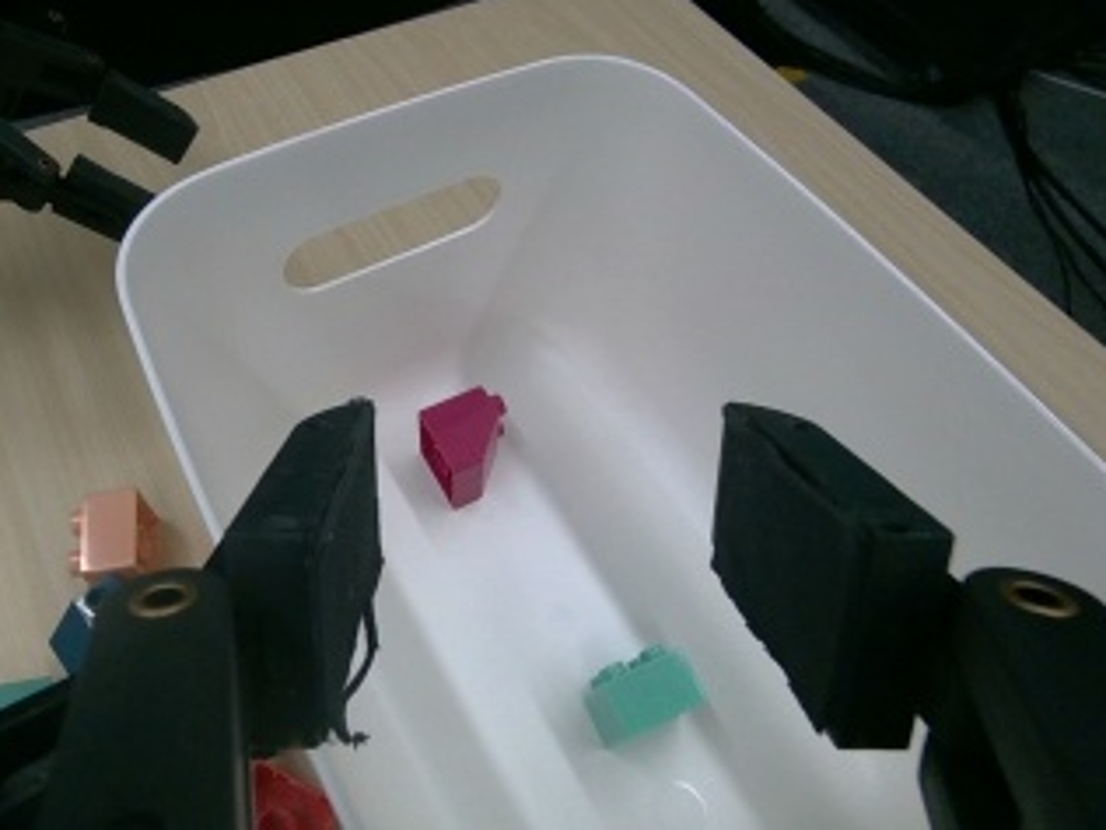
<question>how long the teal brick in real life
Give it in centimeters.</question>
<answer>Around 3.7 centimetres</answer>
